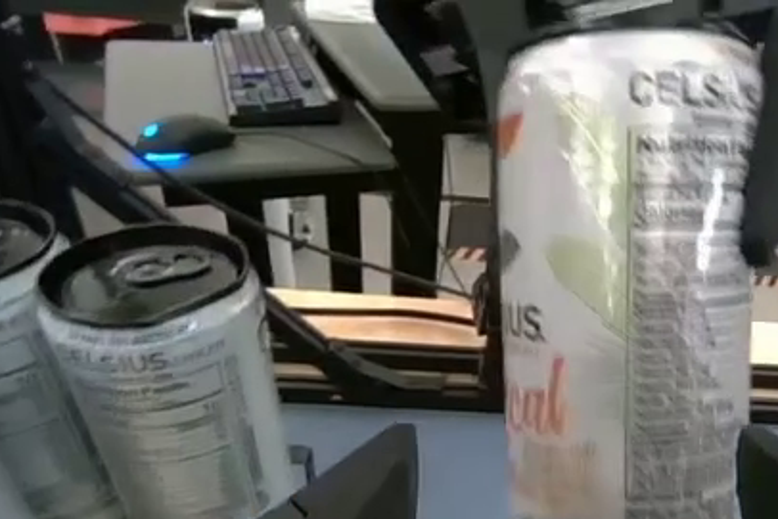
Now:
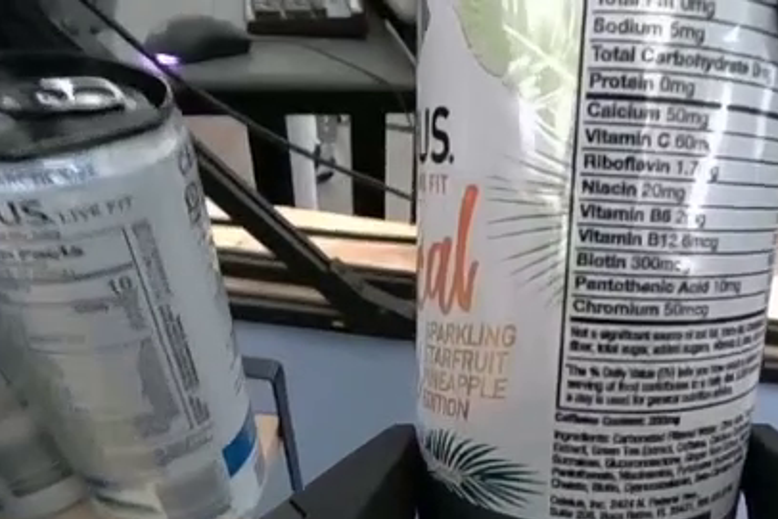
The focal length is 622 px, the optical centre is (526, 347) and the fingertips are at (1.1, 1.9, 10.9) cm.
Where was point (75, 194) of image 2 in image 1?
[188, 343]
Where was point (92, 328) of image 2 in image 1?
[188, 442]
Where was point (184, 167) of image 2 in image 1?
[259, 310]
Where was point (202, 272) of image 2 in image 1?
[267, 387]
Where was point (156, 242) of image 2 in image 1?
[238, 371]
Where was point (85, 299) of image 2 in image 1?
[186, 421]
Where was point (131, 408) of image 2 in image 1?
[209, 502]
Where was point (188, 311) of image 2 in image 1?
[257, 420]
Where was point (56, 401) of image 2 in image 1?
[151, 500]
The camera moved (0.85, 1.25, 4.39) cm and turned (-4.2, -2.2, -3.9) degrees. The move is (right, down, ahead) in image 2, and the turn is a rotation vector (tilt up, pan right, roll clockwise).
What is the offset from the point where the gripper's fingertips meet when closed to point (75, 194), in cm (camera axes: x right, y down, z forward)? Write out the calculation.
Same point in image 1: (188, 343)
Lens distortion: small
With the camera's turn undone = (188, 343) rotated by (4.2, 2.2, 3.9) degrees = (219, 276)
Shift in x = 219 - 75 = 144 px
Pixels from centre = 219 - 526 = -307 px
Depth = (focal length * move right - pixels from centre * move ahead) / shift = (622 * 0.85 - (-307) * 4.39) / 144 = (528.7 - (-1347.73)) / 144 = 1876.43 / 144 = 13.0 cm
Right of the camera: about -9.6 cm
Down from the camera: about -3.3 cm
Offset = (right, down, depth) - fingertips = (-9.6, -3.3, 13.0) - (1.1, 1.9, 10.9) = (-10.7, -5.2, 2.1) cm
Would the fingertips close on that exact spot? no
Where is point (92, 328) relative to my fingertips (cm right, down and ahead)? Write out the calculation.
Same point in image 1: (188, 442)
Lens distortion: small
With the camera's turn undone = (188, 442) rotated by (4.2, 2.2, 3.9) degrees = (217, 373)
Shift in x = 217 - 92 = 125 px
Pixels from centre = 217 - 526 = -309 px
Depth = (focal length * move right - pixels from centre * move ahead) / shift = (622 * 0.85 - (-309) * 4.39) / 125 = (528.7 - (-1356.51)) / 125 = 1885.21 / 125 = 15.1 cm
Right of the camera: about -10.7 cm
Down from the camera: about -0.5 cm
Offset = (right, down, depth) - fingertips = (-10.7, -0.5, 15.1) - (1.1, 1.9, 10.9) = (-11.8, -2.4, 4.2) cm
Would the fingertips close on that exact spot? no
